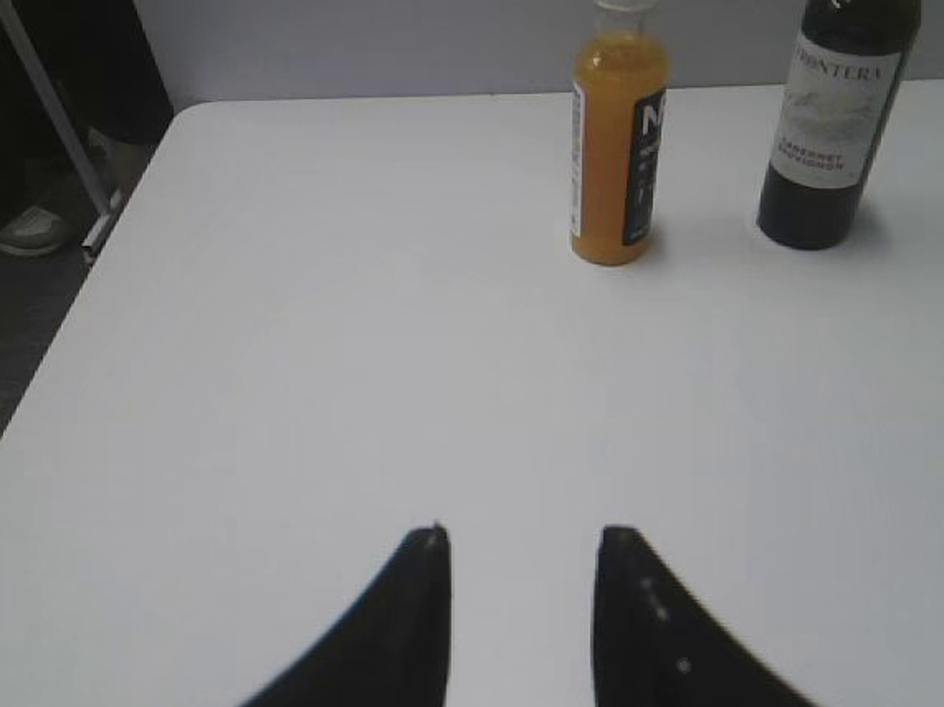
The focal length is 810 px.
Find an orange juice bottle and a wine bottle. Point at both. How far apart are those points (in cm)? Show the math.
Orange juice bottle: pixel (617, 134), depth ≈ 44.5 cm
Wine bottle: pixel (835, 124), depth ≈ 44.7 cm
Offset in the image plane ≈ 11.9 cm
Depth offset = 44.7 - 44.5 = 0.2 cm
Straight-line distance = √(offset in the image plane² + depth offset²) = √(11.9² + 0.2²) = 11.9 cm
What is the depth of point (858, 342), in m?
0.459
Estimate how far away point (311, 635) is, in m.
0.339
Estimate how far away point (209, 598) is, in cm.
35.0
